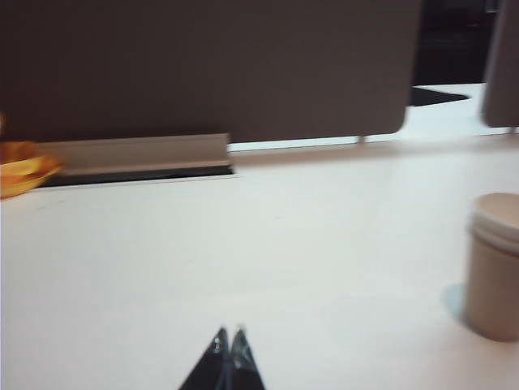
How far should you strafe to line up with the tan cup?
right: 7.8 inches
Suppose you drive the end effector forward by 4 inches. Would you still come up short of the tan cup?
yes
